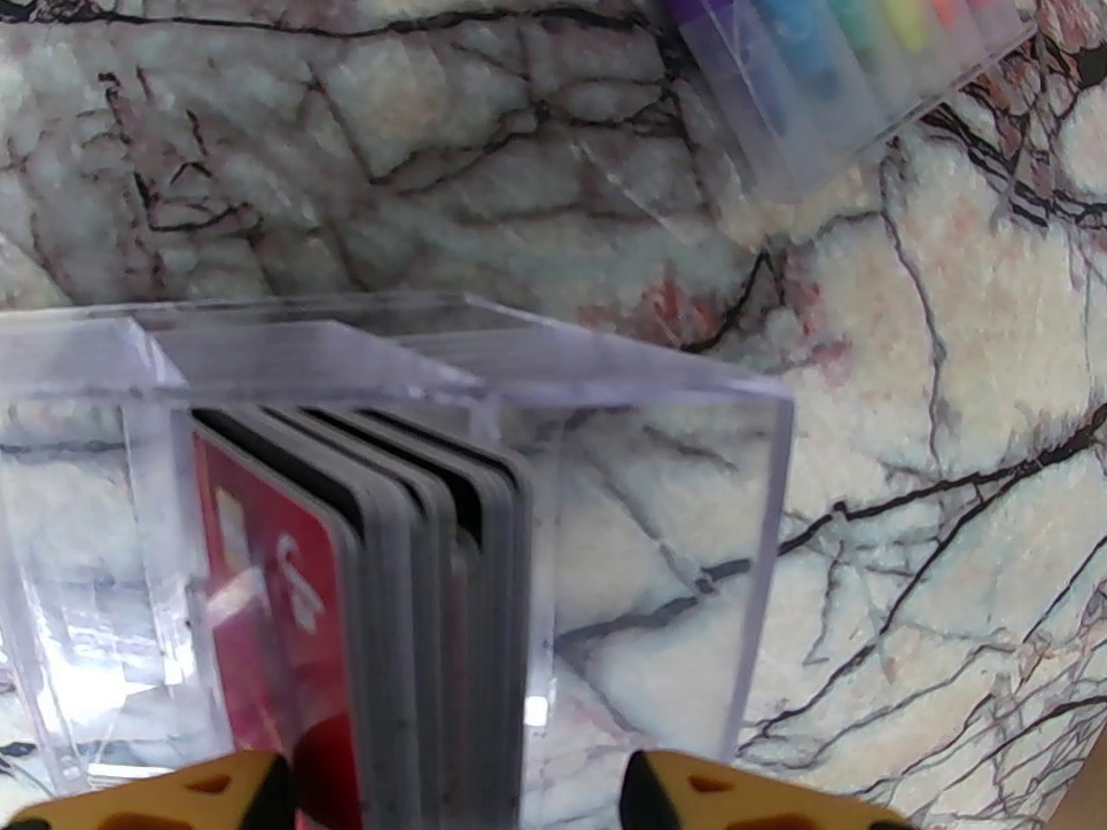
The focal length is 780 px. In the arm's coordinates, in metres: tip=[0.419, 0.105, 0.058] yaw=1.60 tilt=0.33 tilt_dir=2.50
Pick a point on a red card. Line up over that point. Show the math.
Red card: pixel (290, 690)
Spot straight below the gripper: (484, 730)
Gap right in the picture ≈ -0.024 m
Gap up in the picture ≈ 0.010 m
Picture right, in the arm's axes = (cos(yaw), sin(yaw)) = (cos(1.60), sin(1.60)) = (-0.029, 1.000)
Picture up, in the arm's axes = (-sin(yaw), cos(yaw)) = (-1.000, -0.029)
Move = gap right × picture right + gap up × picture up = -0.024 × (-0.029, 1.000) + 0.010 × (-1.000, -0.029) = (-0.009, -0.024) m
Target = tip + move = (0.419, 0.105) + (-0.009, -0.024) = (0.410, 0.081) m
Length of the move = √((-0.009)² + (-0.024)²) = 0.026 m
Lined up to begin with (within 0.02 m)? 0.026 ≥ 0.02, so no
